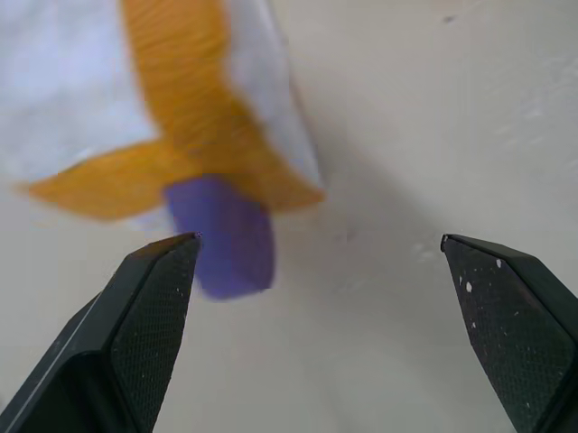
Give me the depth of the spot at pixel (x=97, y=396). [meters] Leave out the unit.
0.058
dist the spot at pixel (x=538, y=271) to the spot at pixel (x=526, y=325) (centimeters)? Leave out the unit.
1.2
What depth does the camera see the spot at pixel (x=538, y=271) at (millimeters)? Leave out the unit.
72
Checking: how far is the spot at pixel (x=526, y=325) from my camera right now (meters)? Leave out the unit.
0.067
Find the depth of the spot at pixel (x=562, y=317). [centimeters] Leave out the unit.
6.1
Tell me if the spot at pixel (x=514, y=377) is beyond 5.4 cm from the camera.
Yes.
